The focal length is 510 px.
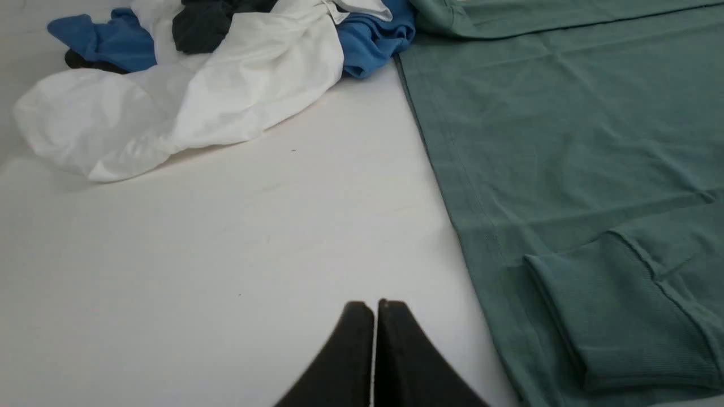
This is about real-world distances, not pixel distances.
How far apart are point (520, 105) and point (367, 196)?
0.160 meters

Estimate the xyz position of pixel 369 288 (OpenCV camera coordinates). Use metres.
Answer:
(0.003, 0.045, 0.291)

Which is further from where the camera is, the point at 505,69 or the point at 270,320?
the point at 505,69

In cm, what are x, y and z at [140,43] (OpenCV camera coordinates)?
(-24.7, -18.4, 56.5)

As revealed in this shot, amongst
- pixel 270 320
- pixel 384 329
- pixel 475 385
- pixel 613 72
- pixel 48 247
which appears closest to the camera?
pixel 384 329

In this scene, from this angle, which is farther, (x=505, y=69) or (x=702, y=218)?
(x=505, y=69)

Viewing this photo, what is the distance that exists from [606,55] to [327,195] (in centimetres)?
29.3

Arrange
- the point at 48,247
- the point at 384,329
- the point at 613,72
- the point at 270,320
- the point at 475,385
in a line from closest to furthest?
the point at 384,329 → the point at 475,385 → the point at 270,320 → the point at 48,247 → the point at 613,72

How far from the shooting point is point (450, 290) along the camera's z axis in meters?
0.282

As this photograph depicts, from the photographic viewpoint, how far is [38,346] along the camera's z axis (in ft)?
0.957

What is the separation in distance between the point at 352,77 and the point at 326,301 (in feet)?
0.907

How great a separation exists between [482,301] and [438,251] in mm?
44

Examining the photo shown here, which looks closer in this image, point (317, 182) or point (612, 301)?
point (612, 301)

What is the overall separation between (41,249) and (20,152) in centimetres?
16.0

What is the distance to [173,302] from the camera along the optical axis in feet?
0.994

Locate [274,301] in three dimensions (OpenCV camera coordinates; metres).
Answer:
(-0.052, 0.052, 0.293)

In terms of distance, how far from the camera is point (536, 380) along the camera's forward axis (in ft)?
0.775

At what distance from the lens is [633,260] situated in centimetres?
27.9

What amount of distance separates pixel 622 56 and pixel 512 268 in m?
0.280

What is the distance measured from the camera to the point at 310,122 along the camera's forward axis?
0.443 metres

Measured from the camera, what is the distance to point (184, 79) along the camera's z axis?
46.9cm

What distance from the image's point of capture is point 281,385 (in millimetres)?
251

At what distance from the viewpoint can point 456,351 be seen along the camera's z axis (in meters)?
0.253
